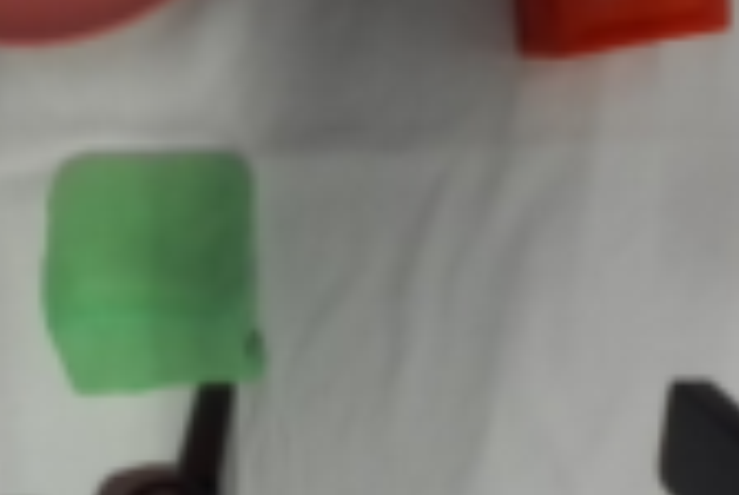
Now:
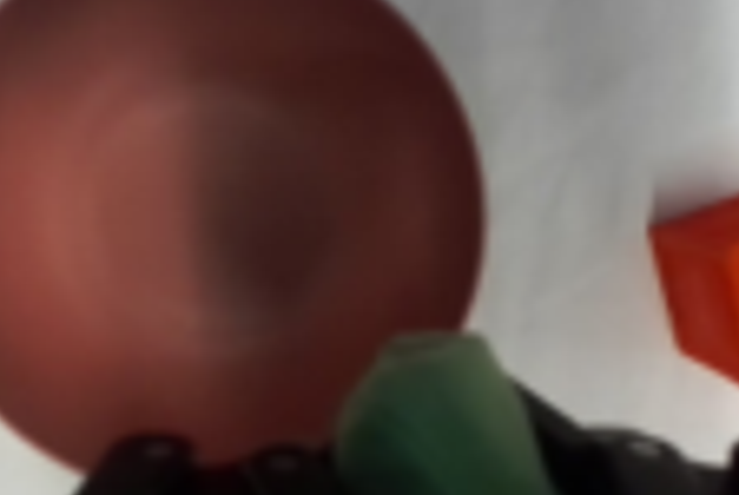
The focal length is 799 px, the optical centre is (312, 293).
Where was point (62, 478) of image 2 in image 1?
out of view
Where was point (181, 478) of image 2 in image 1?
on the gripper
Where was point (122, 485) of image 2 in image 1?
on the gripper
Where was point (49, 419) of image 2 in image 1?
out of view
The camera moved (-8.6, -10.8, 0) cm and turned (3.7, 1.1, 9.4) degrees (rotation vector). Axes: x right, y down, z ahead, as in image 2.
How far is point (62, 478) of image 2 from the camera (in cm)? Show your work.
In image 1: out of view, so can't triangulate
Estimated depth ≈ 31.7 cm
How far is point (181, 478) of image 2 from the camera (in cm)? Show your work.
In image 1: it moves with the camera, so can't triangulate
Estimated depth ≈ 11.6 cm
